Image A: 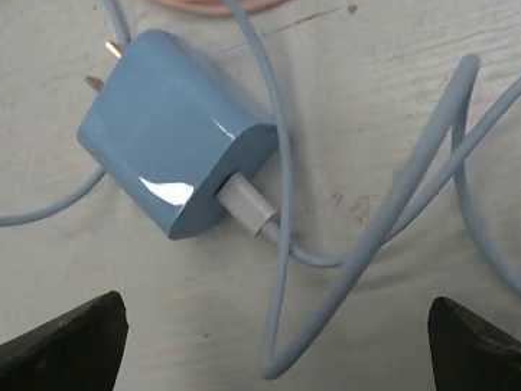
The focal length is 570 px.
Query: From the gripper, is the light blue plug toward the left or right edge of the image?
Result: left
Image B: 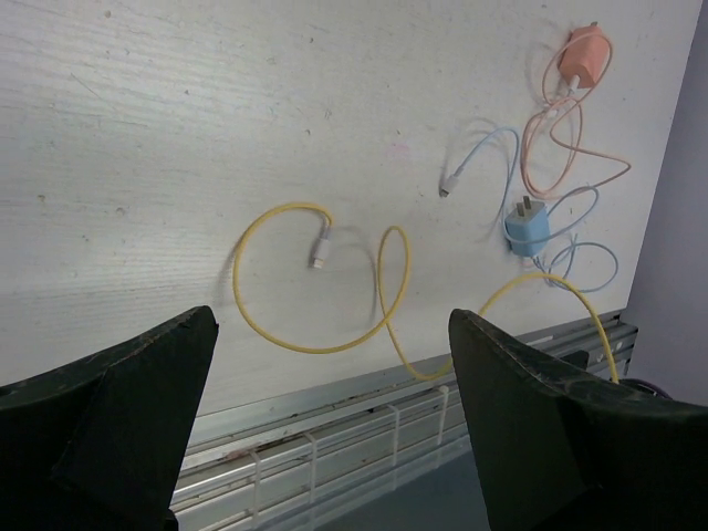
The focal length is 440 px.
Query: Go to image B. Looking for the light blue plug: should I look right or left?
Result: right
